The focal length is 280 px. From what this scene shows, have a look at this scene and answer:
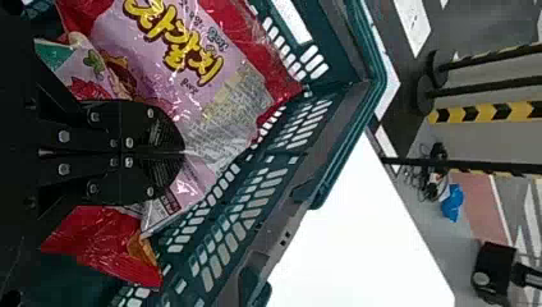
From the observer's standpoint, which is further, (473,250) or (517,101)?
(473,250)

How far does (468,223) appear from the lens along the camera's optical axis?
10.055 feet

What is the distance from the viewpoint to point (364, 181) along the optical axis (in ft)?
1.58

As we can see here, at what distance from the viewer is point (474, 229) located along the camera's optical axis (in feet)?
10.53

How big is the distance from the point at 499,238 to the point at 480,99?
2819 mm

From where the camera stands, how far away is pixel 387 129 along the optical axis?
76.76 inches

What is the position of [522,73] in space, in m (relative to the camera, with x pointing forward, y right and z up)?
(2.167, 1.978, 0.621)

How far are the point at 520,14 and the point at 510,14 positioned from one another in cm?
59.0

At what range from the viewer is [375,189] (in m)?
0.50

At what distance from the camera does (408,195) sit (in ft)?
7.14

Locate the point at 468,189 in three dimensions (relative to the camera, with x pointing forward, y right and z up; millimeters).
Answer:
(3015, 2165, -414)

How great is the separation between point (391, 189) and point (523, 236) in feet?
19.91

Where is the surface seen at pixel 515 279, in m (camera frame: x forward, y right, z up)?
(3.037, 2.698, -1.406)

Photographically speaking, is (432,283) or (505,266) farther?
(505,266)

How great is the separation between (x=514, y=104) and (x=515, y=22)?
335.6 cm

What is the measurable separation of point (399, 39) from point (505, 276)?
285.4 cm

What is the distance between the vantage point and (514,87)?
1.77 metres

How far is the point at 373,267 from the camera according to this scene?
51.1cm

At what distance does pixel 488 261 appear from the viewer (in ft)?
10.22

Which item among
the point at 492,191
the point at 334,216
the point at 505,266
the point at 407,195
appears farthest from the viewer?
the point at 492,191

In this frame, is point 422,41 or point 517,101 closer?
point 517,101

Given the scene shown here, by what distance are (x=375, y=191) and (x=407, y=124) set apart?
1.85 metres

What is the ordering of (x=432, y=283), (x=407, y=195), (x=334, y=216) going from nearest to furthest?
1. (x=334, y=216)
2. (x=432, y=283)
3. (x=407, y=195)
